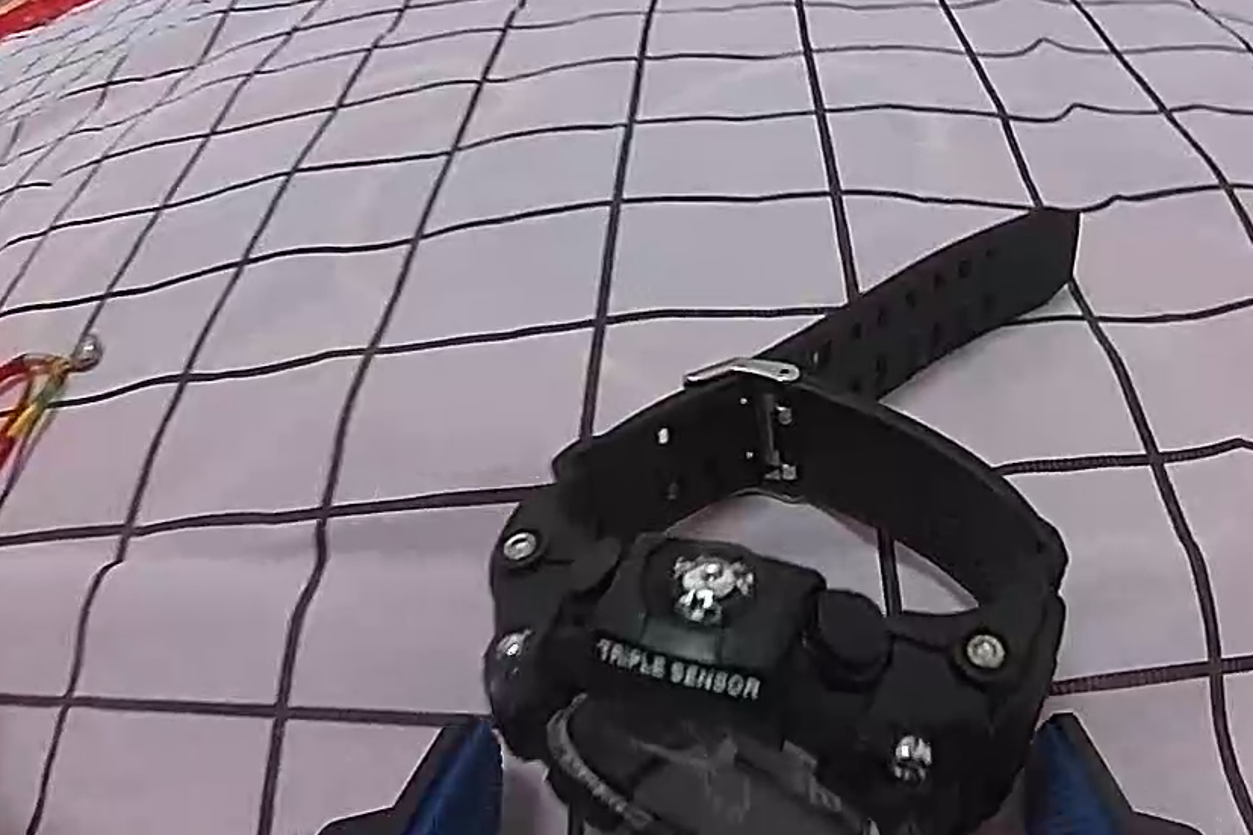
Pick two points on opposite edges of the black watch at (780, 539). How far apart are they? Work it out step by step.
Real span ≈ 6.4 cm
Edge pixels: (502, 531), (1063, 549)
Span in pixels = sqrt((1063 - 502)^2 + (549 - 531)^2) = 561 px
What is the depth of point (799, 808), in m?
0.096
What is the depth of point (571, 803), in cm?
11.4
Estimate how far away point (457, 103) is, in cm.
23.5
